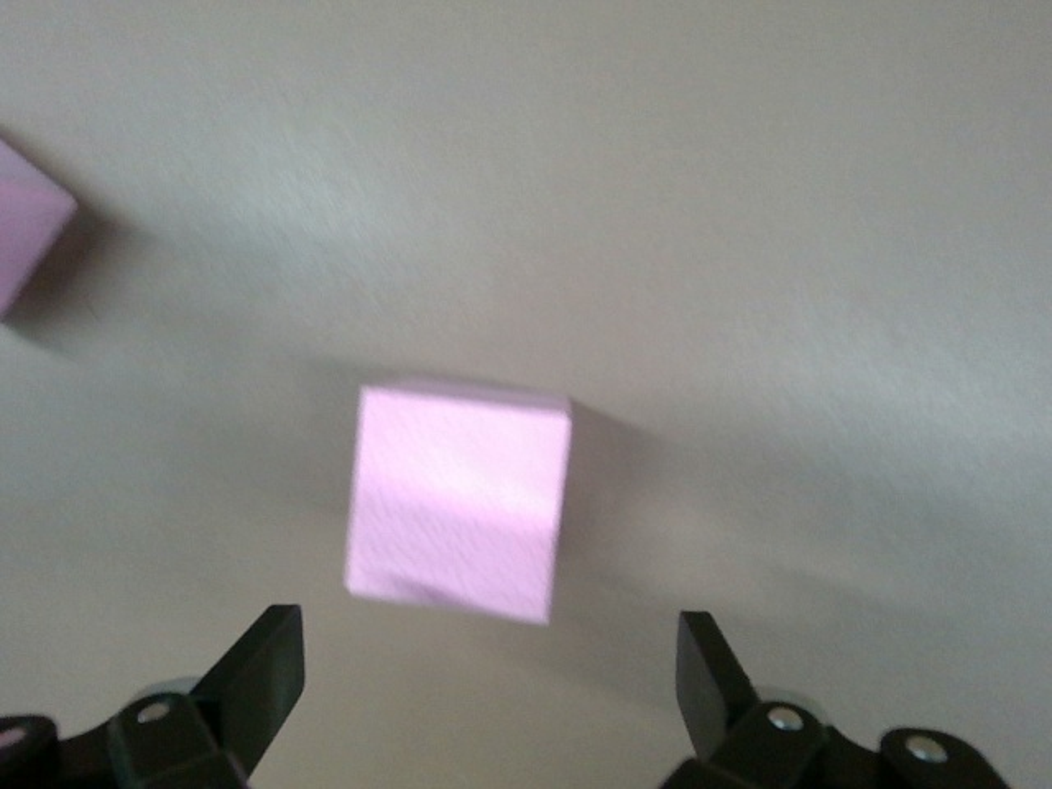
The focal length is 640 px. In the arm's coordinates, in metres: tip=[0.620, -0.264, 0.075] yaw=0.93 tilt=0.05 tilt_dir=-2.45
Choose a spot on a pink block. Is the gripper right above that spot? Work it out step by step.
Pink block: at (457, 464)
Spot straight below the gripper: (498, 613)
Gap right in the image ≈ -0.010 m
Gap up in the image ≈ 0.044 m
Image right, in the arm's axes = (cos(yaw), sin(yaw)) = (cos(0.93), sin(0.93)) = (0.598, 0.802)
Image up, in the arm's axes = (-sin(yaw), cos(yaw)) = (-0.802, 0.598)
Move = gap right × image right + gap up × image up = -0.010 × (0.598, 0.802) + 0.044 × (-0.802, 0.598) = (-0.041, 0.018) m
New position = tip + move = (0.620, -0.264) + (-0.041, 0.018) = (0.579, -0.246) m
Length of the move = √((-0.041)² + 0.018²) = 0.045 m
Lined up (within 0.02 m)? 0.045 ≥ 0.02, so no
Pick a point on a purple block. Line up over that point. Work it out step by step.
Purple block: at (38, 206)
Spot straight below the gripper: (498, 613)
Gap right in the image ≈ -0.168 m
Gap up in the image ≈ 0.132 m
Image right, in the arm's axes = (cos(yaw), sin(yaw)) = (cos(0.93), sin(0.93)) = (0.598, 0.802)
Image up, in the arm's axes = (-sin(yaw), cos(yaw)) = (-0.802, 0.598)
Move = gap right × image right + gap up × image up = -0.168 × (0.598, 0.802) + 0.132 × (-0.802, 0.598) = (-0.206, -0.056) m
New position = tip + move = (0.620, -0.264) + (-0.206, -0.056) = (0.414, -0.320) m
Length of the move = √((-0.206)² + (-0.056)²) = 0.213 m
Lined up already (within 0.02 m)? 0.213 ≥ 0.02, so no
